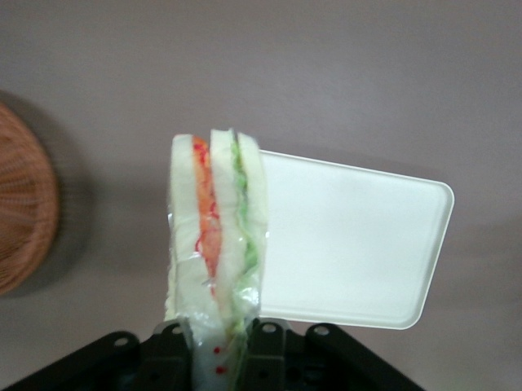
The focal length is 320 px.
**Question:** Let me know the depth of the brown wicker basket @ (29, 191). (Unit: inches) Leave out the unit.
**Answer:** 16.8

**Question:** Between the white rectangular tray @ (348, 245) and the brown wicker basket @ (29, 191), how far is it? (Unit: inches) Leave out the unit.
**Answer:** 18.6

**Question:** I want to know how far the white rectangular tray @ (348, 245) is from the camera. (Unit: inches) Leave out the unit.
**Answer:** 20.2

